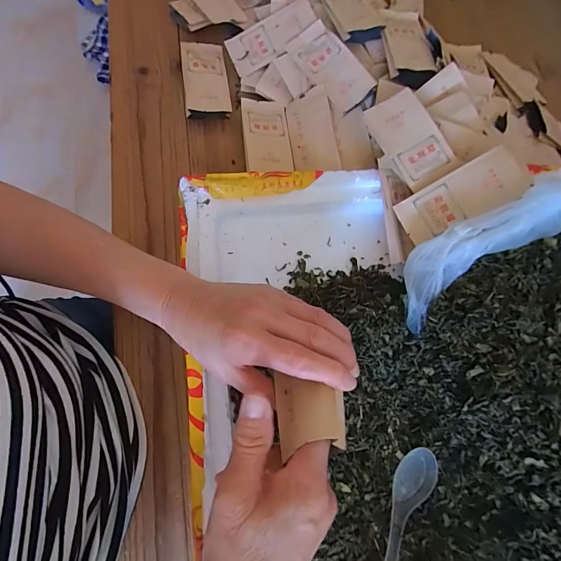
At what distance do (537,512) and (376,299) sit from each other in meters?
0.191

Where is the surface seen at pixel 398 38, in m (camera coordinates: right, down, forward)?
(0.140, -0.286, 0.404)

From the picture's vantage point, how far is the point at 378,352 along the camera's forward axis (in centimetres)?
30.4

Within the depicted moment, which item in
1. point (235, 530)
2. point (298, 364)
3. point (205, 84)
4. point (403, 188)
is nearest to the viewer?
point (235, 530)

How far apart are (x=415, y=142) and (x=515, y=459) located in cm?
28.8

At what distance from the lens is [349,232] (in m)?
0.371

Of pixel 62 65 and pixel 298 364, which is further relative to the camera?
pixel 62 65

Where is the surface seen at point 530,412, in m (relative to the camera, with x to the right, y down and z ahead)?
(0.184, 0.097, 0.252)

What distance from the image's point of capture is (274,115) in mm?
407

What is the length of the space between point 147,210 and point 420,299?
0.947ft

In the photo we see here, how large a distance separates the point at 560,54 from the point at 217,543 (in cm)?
82.3

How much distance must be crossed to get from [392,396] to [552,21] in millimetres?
704

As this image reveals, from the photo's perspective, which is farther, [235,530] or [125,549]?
[125,549]

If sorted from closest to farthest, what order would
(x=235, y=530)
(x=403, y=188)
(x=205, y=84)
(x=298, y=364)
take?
(x=235, y=530) < (x=298, y=364) < (x=403, y=188) < (x=205, y=84)

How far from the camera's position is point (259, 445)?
0.200 meters

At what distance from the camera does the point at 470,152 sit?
0.343 meters

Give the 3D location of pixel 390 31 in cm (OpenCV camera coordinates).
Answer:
(12.9, -29.3, 40.3)

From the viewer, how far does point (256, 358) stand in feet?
0.731

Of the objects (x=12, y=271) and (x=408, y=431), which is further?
(x=408, y=431)

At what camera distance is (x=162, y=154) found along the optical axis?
0.390 meters

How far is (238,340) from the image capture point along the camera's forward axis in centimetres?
22.4

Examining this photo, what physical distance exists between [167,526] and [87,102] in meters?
1.126

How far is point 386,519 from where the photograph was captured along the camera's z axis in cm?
29.4
